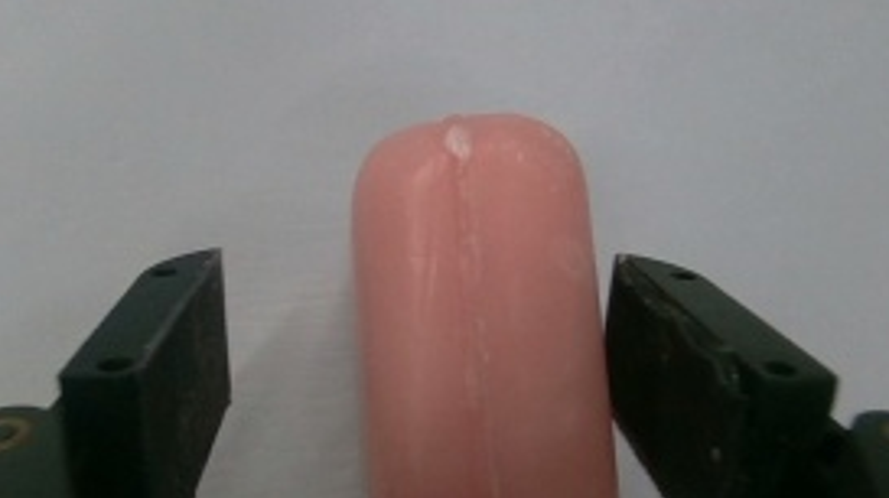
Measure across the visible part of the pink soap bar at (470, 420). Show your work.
Actual size ≈ 2.7 cm
Edge pixels: (365, 431), (608, 406)
Size in the image = √((608 − 365)² + (431 − 406)²) = 244 px
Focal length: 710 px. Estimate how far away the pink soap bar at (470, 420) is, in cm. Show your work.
Distance = focal length × actual size ÷ size in the image = 710 × 2.7 ÷ 244 = 7.9 cm
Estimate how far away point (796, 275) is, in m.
0.140
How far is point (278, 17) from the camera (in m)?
0.145
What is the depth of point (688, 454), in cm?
8.1
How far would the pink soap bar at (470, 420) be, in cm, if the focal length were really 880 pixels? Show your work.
Distance = focal length × actual size ÷ size in the image = 880 × 2.7 ÷ 244 = 9.7 cm
